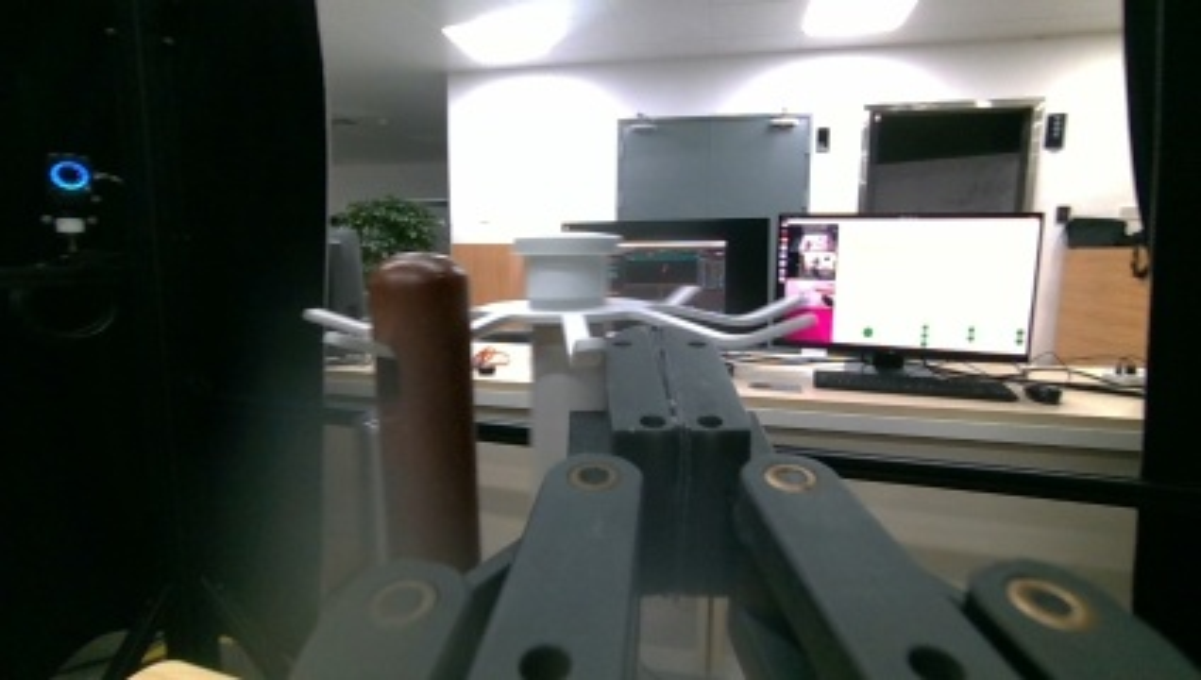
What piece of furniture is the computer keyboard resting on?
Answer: Desk
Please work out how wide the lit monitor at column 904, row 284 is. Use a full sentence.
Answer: The real-world width of the lit monitor at column 904, row 284 is close to 1.1 ft.
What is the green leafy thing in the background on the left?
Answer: It is a plant.
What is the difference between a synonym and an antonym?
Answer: A synonym is a word with a similar meaning to another word, while an antonym is a word with the opposite meaning.
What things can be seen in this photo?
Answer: There is a dark grey gripper, a brown rounded cylinder, a white stand with curved arms, monitors, a keyboard, a mouse, a desk, a plant, a grey door and ceiling lights.
